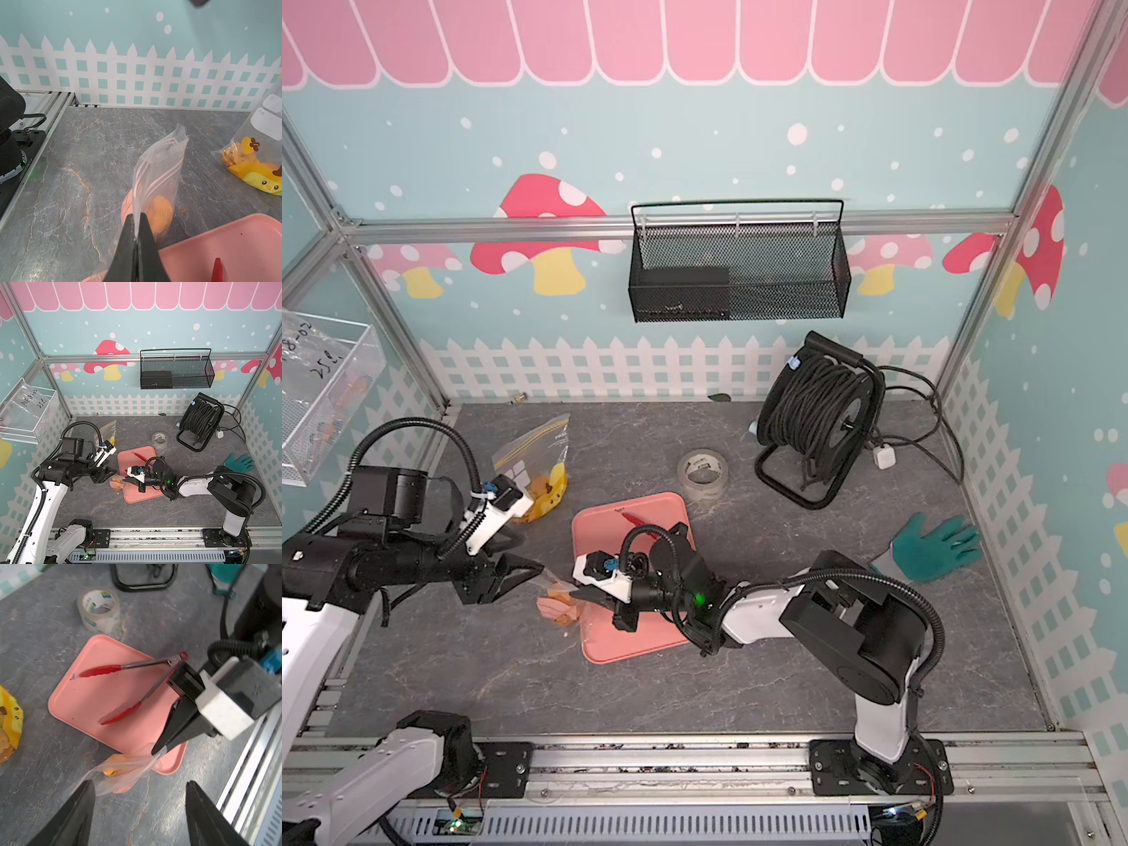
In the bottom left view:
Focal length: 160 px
How far is it from the fingertips to the small bag at (121, 771) in centimetres? A rough figure will do. -> 11 centimeters
